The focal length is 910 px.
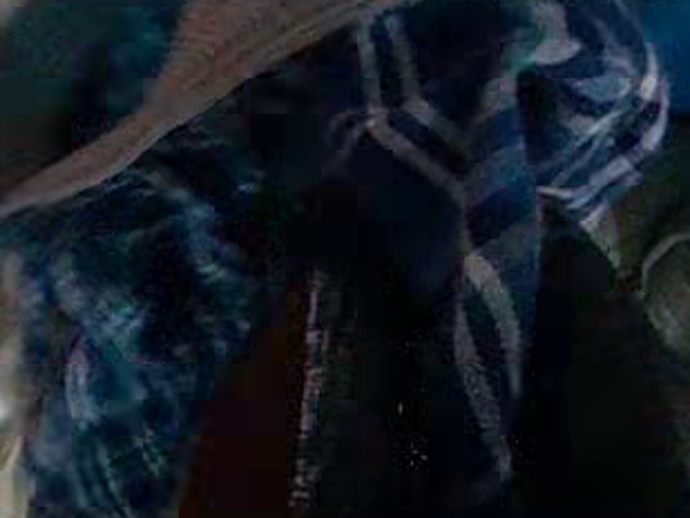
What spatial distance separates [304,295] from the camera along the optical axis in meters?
0.072

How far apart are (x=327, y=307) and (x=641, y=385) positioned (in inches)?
0.96

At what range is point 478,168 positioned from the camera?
0.075 m

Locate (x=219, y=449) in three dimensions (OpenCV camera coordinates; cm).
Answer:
(-0.9, 1.3, 6.5)

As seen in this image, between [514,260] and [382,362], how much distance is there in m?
0.014

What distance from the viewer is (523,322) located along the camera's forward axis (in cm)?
7.3

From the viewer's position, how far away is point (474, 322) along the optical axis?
72 mm

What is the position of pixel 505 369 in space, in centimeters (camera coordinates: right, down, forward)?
(1.3, 0.9, 7.2)

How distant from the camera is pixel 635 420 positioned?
6.5cm

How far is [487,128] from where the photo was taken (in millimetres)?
76

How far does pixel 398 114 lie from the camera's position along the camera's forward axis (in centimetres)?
8.3

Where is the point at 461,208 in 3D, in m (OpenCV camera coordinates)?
(0.010, -0.004, 0.075)

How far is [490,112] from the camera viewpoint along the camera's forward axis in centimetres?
7.7

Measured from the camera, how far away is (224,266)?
118 mm
